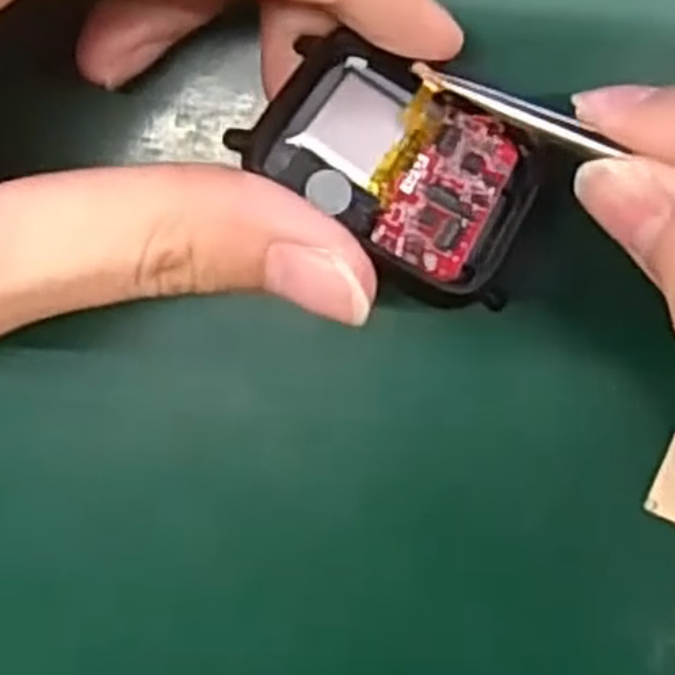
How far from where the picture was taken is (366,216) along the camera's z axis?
155 millimetres

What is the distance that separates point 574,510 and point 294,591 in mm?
53

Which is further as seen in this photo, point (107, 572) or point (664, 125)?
point (107, 572)

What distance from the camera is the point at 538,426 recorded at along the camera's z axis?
0.19 metres

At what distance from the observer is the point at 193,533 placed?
199mm

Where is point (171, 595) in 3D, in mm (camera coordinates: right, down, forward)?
(-30, 47, 202)

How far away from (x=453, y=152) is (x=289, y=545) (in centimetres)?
8.0

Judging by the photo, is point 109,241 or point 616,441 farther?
point 616,441

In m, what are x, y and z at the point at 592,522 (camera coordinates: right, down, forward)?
(0.046, 0.032, 0.188)

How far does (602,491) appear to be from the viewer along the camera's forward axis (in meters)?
0.19

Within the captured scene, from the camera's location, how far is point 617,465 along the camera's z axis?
187mm

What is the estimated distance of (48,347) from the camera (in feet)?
0.61

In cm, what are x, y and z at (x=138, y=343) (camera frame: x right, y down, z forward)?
(-3.5, 0.0, 18.8)

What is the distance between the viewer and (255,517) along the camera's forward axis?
0.20 metres

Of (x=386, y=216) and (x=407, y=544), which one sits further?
(x=407, y=544)

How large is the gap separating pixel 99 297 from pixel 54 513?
6.8 centimetres

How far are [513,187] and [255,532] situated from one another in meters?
0.08

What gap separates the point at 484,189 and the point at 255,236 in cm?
4.0

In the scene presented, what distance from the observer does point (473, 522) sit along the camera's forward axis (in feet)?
0.62

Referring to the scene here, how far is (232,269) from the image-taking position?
147 mm

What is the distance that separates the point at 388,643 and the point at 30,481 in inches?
2.80
